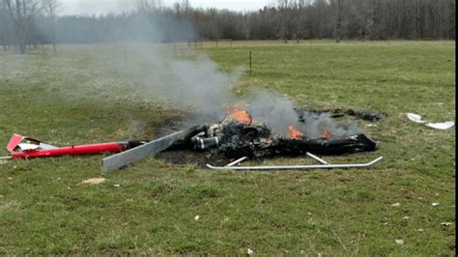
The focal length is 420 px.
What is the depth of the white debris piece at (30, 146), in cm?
665.0
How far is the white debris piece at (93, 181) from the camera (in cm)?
550.0
